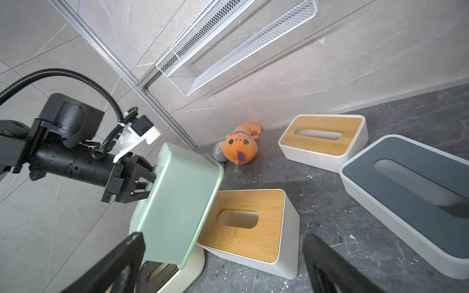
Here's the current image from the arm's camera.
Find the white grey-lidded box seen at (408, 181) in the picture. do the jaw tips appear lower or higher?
lower
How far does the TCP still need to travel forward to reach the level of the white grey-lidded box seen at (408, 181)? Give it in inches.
5.9 in
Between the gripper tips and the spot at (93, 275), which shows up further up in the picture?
the gripper tips
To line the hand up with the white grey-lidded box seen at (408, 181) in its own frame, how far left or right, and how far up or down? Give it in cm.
28.7 cm right, 7.4 cm down
